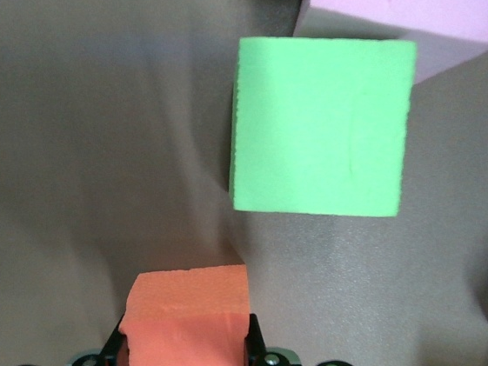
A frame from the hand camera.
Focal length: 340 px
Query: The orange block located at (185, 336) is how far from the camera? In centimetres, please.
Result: Roughly 13 cm.
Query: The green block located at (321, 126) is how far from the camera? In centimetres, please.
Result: Roughly 12 cm.
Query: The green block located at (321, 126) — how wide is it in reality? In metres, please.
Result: Roughly 0.06 m.
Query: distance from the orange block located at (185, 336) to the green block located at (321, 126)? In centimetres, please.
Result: Roughly 9 cm.
